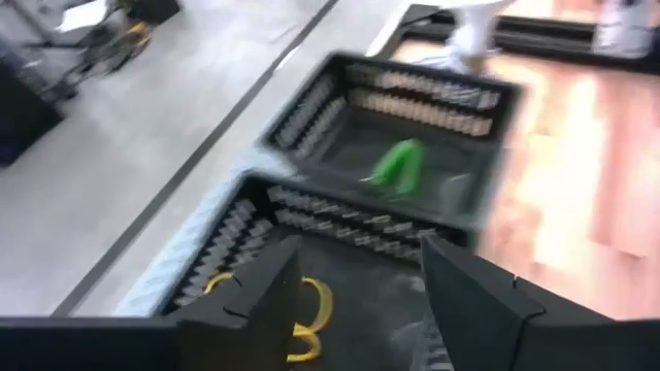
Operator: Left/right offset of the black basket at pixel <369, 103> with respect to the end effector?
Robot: My estimate is 0.022 metres to the right.
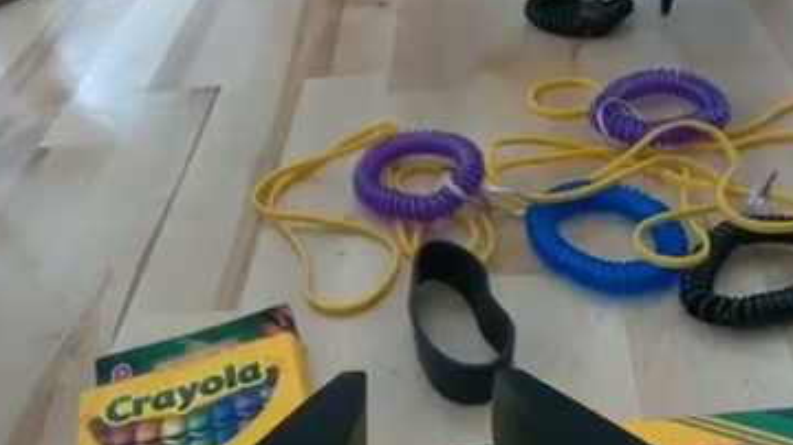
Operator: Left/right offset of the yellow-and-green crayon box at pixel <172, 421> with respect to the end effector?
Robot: My estimate is 0.069 metres to the left.
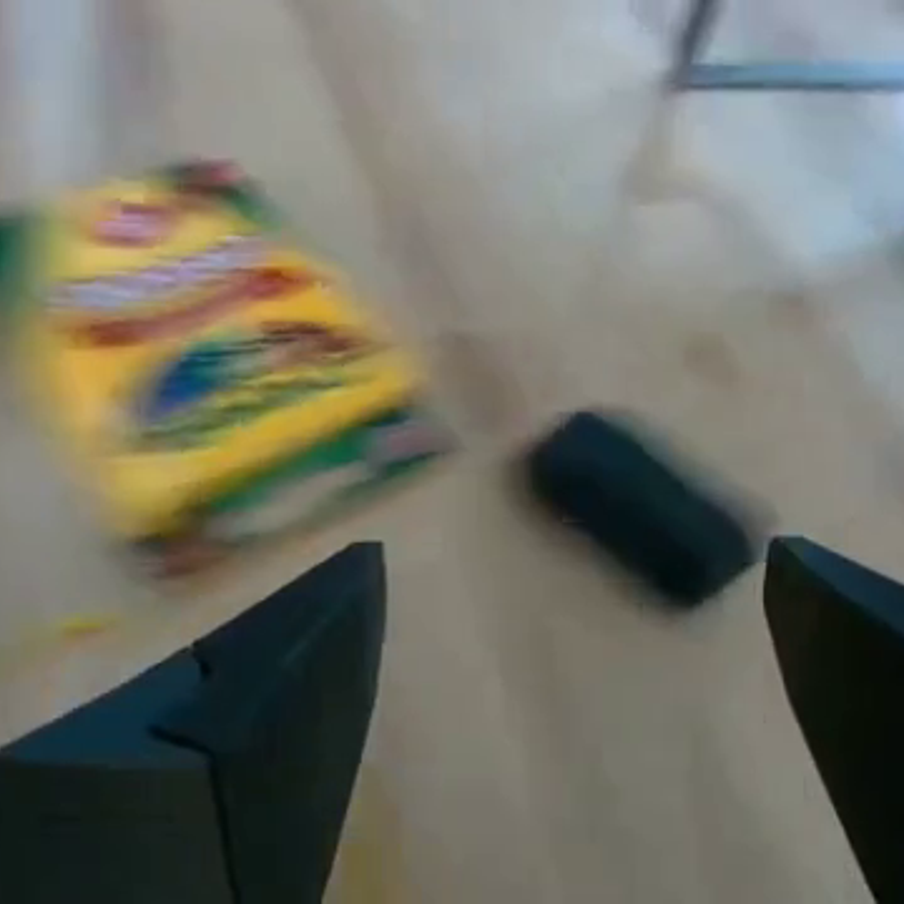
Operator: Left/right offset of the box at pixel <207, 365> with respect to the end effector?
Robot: My estimate is 0.082 metres to the left.
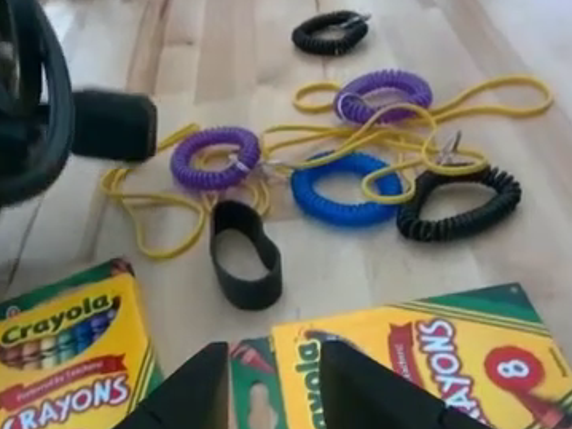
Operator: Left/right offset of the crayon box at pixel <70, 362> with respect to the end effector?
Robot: My estimate is 0.075 metres to the left.
